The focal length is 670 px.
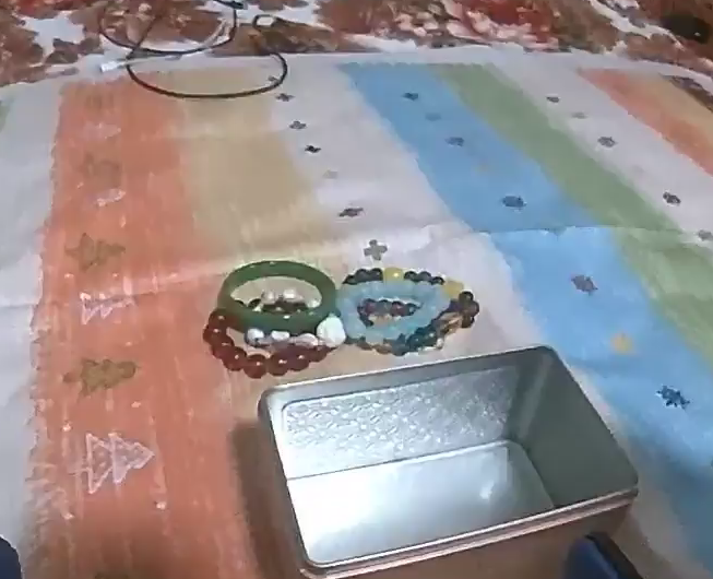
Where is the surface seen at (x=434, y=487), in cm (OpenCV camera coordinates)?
(3.9, 9.5, 31.3)

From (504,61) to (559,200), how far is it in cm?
37.7

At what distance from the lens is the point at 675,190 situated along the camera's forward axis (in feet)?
2.022

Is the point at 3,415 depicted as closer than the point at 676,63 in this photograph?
Yes

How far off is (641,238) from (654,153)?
210 millimetres

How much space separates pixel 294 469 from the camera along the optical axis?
30.5 cm

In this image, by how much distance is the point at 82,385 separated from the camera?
1.134ft

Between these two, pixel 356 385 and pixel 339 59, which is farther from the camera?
pixel 339 59

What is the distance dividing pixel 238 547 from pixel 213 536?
0.013 metres

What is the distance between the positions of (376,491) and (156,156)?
38.1 cm

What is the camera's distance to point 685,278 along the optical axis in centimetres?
49.0

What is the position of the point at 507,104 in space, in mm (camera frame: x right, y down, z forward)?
(173, -211, 733)

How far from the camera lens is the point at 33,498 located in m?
0.280

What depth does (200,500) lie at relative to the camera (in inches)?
11.59

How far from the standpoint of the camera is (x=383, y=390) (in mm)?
295

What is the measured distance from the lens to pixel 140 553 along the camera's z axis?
10.39 inches

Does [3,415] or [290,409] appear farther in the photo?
[3,415]

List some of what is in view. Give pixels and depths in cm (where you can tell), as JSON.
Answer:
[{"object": "pale blue bead bracelet", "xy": [389, 318]}, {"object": "striped cloth", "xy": [170, 247], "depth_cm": 46.1}, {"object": "green bangle", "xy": [280, 296]}, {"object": "dark red bead bracelet", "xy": [241, 345]}, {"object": "open silver tin box", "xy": [449, 482], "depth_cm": 31.6}, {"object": "mixed-colour bead bracelet", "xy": [454, 307]}]
